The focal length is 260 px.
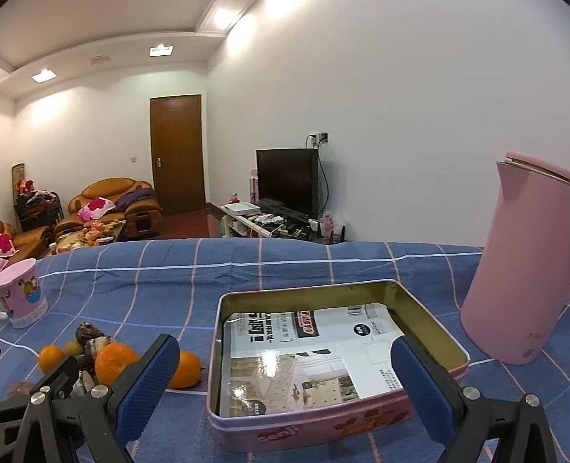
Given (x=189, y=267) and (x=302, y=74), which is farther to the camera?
(x=302, y=74)

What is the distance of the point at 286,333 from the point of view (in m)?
0.26

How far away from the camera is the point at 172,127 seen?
3.79 meters

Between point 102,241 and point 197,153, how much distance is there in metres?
2.94

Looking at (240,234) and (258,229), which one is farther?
(240,234)

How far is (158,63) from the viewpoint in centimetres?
331.4

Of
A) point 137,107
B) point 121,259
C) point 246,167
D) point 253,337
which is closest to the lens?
point 253,337

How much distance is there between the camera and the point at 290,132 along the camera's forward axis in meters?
1.96

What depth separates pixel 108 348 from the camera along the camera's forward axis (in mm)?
170

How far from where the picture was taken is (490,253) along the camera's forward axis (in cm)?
21.9

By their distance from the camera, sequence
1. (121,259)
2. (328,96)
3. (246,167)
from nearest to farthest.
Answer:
(121,259) < (328,96) < (246,167)

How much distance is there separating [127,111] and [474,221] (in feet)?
15.05

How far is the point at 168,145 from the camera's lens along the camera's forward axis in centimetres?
383.0

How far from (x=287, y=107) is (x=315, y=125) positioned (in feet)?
1.40

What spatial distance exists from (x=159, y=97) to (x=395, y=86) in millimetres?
3923

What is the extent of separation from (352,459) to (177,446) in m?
0.13

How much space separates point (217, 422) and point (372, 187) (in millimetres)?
1380

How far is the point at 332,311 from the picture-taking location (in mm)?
283

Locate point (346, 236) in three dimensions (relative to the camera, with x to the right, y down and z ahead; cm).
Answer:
(38.2, 2.5, 157.4)

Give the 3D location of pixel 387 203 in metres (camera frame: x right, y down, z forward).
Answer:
(0.533, -0.159, 1.269)

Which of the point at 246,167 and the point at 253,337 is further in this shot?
the point at 246,167

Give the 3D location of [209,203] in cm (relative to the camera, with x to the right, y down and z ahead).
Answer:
(-134.7, -52.8, 445.8)

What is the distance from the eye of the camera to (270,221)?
1.85 meters
